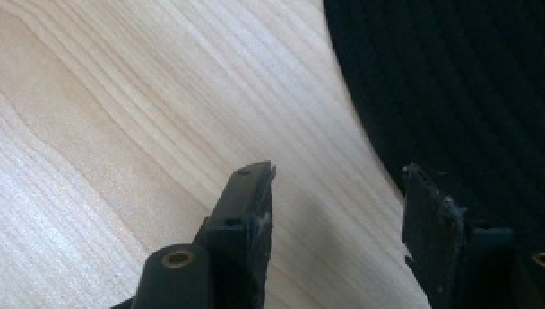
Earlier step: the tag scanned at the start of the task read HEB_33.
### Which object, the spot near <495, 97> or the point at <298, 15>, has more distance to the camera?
The point at <298, 15>

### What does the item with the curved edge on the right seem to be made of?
It seems to be made of ridged or stitched fabric.

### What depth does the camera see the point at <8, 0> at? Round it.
About 6 in

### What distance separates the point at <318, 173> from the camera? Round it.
About 6 in

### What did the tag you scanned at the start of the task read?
The tag read HEB_33.

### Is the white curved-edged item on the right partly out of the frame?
Yes, but it's black, not white.

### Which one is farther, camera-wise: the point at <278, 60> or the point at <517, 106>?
The point at <278, 60>

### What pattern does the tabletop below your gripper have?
Streaky wood grain

